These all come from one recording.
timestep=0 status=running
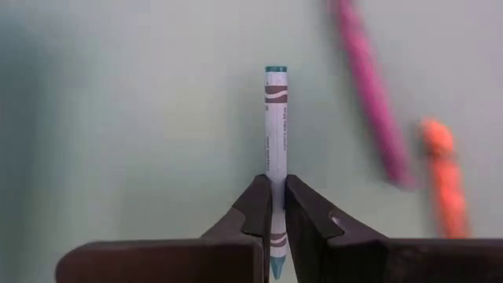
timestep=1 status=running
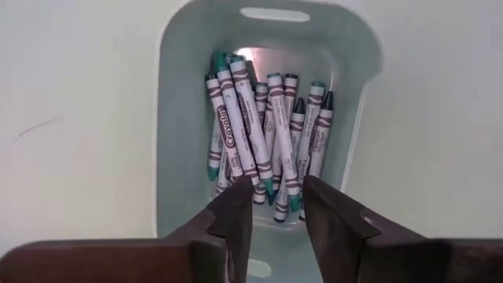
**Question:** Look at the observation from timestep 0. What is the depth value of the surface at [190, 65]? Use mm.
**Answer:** about 88 mm

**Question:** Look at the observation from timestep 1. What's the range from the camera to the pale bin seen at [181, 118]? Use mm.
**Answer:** about 144 mm

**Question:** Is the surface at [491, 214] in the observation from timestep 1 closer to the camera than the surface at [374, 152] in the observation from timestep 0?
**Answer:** no

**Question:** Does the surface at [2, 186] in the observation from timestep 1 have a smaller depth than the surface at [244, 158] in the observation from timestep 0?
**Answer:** no

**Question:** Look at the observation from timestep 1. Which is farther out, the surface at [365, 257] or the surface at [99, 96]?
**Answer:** the surface at [99, 96]

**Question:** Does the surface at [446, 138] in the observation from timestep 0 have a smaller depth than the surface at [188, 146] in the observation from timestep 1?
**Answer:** yes

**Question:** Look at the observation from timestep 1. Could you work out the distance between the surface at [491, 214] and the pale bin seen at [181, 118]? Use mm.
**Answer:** about 195 mm

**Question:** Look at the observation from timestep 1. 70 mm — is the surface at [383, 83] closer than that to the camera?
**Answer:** no

